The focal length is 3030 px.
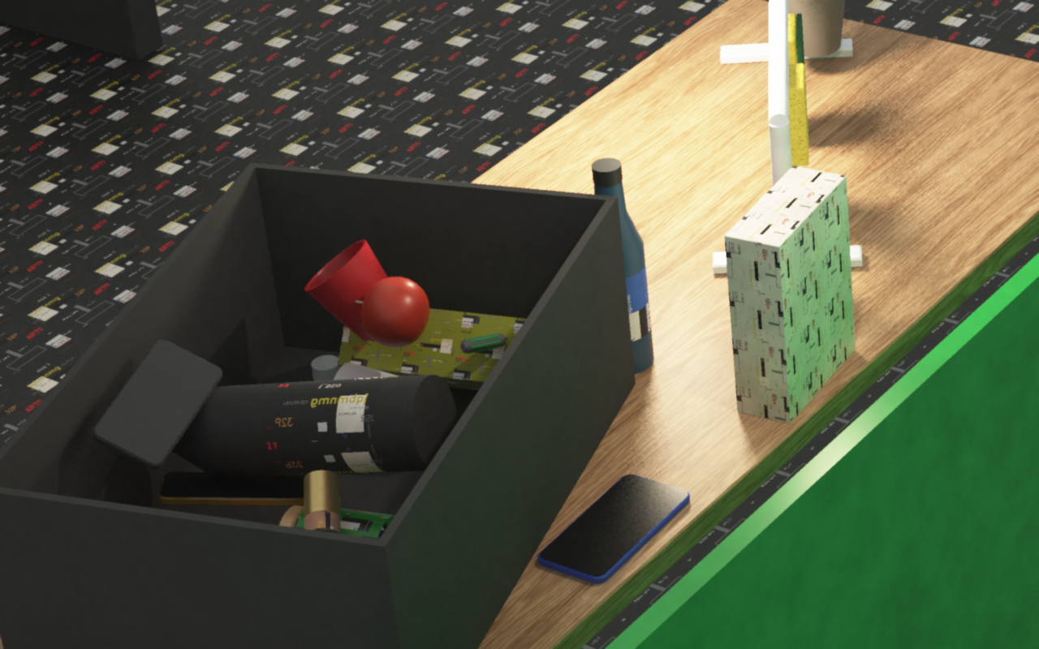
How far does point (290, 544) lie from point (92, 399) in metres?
0.369

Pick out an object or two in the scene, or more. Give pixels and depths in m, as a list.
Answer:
- cup (347, 285): 2.969 m
- cap (325, 367): 3.146 m

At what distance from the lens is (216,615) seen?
2.628 meters

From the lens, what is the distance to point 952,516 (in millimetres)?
2706

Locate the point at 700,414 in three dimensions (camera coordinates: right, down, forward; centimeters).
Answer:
(18.2, 9.0, 304.0)

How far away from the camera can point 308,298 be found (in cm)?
318.1

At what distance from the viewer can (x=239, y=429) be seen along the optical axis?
282.9 centimetres

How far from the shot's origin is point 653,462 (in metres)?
2.976

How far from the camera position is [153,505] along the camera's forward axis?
9.770ft

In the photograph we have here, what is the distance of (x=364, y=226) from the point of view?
10.188ft

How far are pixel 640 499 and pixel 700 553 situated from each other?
4.356ft

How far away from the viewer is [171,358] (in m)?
2.876

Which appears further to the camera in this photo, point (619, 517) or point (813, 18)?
point (813, 18)

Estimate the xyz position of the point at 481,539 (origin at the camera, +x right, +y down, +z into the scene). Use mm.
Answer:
(-34, 194, 2728)

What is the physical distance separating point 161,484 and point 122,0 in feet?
9.637

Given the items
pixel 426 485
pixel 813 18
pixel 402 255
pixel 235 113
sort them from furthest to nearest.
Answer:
1. pixel 235 113
2. pixel 813 18
3. pixel 402 255
4. pixel 426 485

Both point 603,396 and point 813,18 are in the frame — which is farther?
point 813,18

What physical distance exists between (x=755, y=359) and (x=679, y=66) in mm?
795
